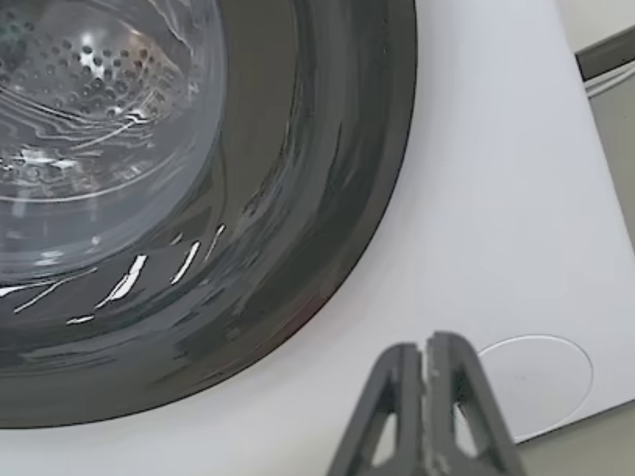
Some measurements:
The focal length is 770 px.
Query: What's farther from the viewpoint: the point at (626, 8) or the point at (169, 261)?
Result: The point at (626, 8).
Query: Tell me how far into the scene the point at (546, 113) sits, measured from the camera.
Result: Roughly 0.426 meters.
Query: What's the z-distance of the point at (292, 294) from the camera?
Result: Roughly 0.489 meters.
